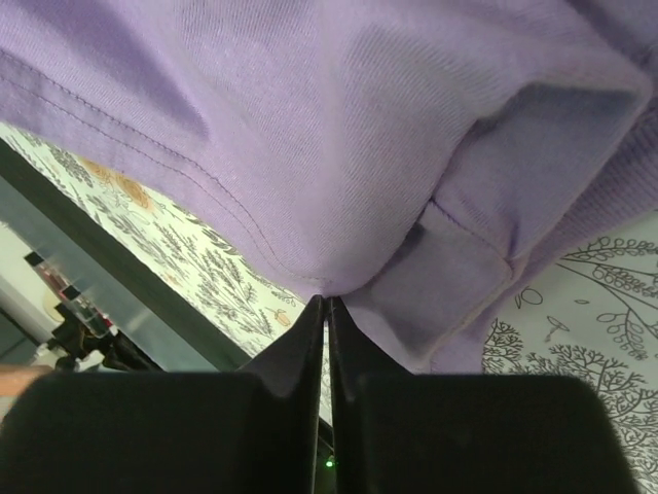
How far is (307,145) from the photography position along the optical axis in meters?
0.11

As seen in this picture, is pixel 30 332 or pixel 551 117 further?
pixel 30 332

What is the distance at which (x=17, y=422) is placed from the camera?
32 millimetres

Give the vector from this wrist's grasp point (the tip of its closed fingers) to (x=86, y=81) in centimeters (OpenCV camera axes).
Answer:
(-9.1, -8.3, 0.2)

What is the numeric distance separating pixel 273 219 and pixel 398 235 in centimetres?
5.6

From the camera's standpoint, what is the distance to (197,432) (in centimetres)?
3.1

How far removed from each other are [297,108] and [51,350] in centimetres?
120.4

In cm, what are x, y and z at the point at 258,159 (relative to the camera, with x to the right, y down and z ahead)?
(-2.2, -2.9, 12.8)

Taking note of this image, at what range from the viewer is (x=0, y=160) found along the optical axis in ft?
1.39

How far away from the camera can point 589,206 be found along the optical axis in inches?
3.17

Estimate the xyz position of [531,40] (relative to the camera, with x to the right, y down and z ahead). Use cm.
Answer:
(3.0, -3.2, 6.0)

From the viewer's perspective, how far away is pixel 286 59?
95 millimetres

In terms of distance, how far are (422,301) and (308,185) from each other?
0.05 meters

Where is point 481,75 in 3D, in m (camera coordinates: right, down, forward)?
(0.024, -0.028, 0.064)

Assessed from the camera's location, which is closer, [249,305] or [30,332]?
[249,305]

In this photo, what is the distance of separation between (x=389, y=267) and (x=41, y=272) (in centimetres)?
97.6

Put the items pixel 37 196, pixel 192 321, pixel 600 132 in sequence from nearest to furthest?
pixel 600 132 < pixel 192 321 < pixel 37 196

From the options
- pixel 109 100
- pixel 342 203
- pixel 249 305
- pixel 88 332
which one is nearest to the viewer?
pixel 342 203

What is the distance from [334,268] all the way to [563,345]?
2.76 inches

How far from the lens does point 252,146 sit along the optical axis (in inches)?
4.93

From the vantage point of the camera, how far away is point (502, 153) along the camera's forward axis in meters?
0.08

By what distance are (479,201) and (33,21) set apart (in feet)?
0.55

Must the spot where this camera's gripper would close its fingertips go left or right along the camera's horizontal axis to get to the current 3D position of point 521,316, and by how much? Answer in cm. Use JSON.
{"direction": "right", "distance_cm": 5.8}

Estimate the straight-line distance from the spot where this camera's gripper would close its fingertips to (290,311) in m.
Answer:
0.07

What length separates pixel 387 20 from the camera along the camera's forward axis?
0.213ft

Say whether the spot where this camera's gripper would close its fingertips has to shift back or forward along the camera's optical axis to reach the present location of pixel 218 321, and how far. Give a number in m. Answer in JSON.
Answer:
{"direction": "forward", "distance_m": 0.169}

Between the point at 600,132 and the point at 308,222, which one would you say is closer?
the point at 600,132
